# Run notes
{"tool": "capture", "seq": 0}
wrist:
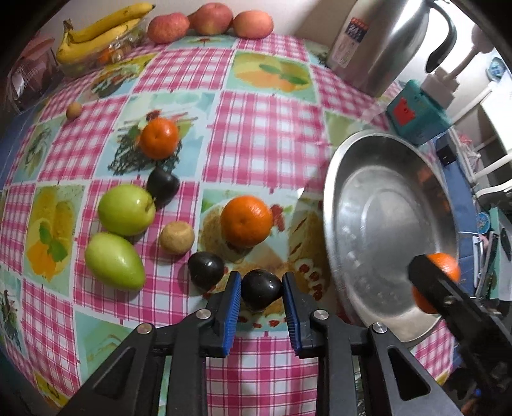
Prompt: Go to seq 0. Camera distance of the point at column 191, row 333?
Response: 62 millimetres

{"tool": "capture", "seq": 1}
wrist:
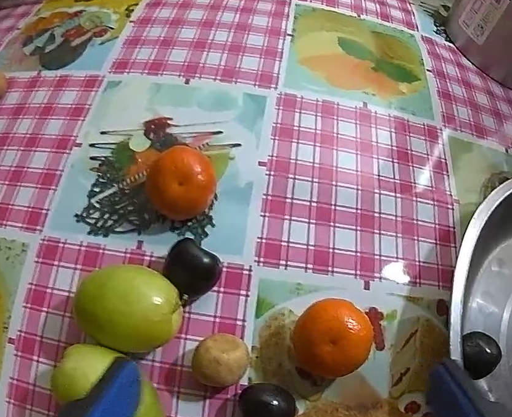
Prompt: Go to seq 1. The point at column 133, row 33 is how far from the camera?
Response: 272 millimetres

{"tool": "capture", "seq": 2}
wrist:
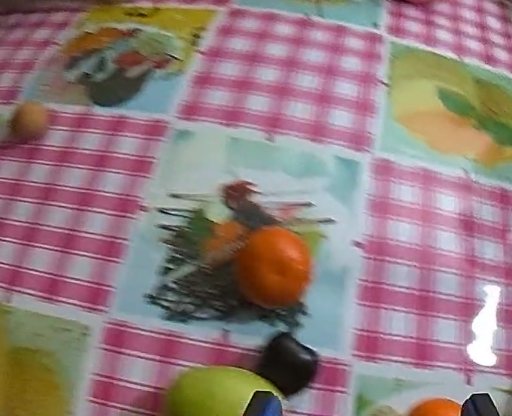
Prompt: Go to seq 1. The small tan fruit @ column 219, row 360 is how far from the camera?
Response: 152 millimetres

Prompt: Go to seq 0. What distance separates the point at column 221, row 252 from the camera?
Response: 151 millimetres

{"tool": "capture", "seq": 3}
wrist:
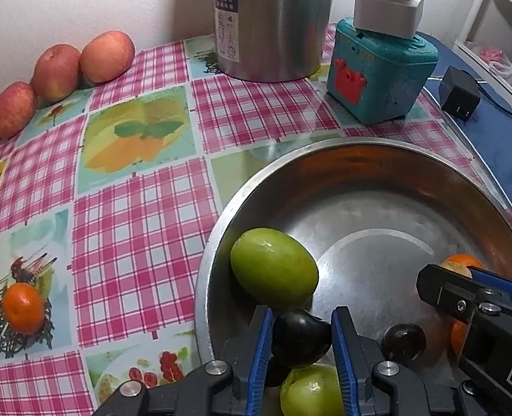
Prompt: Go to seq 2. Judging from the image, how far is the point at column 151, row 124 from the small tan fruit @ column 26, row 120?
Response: 82 millimetres

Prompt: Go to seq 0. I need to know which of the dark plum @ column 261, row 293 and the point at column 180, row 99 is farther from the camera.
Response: the point at column 180, row 99

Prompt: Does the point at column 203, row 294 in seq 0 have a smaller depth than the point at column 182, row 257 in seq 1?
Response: yes

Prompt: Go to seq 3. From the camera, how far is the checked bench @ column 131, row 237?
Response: 195 millimetres

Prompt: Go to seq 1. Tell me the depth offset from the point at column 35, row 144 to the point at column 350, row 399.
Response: -53 millimetres

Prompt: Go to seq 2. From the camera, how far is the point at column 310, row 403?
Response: 199 millimetres

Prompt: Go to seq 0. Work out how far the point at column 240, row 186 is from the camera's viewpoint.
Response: 166 millimetres

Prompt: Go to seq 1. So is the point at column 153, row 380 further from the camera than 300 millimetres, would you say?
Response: no

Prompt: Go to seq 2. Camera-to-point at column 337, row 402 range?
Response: 199 millimetres

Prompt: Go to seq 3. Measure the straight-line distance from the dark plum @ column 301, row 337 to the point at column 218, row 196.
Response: 127 millimetres

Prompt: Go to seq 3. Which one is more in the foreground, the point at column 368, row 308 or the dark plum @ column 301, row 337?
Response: the dark plum @ column 301, row 337

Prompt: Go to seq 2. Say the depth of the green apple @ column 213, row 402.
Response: 167 millimetres

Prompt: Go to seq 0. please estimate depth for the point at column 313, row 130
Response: 195 millimetres

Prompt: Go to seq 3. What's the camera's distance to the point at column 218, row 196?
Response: 210 millimetres

